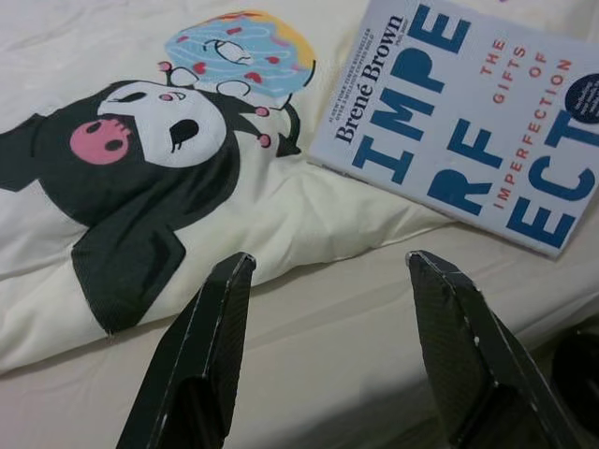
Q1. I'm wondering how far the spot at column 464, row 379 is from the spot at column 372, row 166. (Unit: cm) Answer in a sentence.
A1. The distance is about 21.7 cm.

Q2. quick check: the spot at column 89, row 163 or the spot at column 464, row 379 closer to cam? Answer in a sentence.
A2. It's the spot at column 464, row 379.

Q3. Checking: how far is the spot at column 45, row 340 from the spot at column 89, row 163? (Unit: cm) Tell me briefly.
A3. approx 11.3 cm

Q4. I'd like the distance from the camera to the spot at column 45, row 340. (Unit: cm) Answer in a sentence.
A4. It's 22.7 cm away.

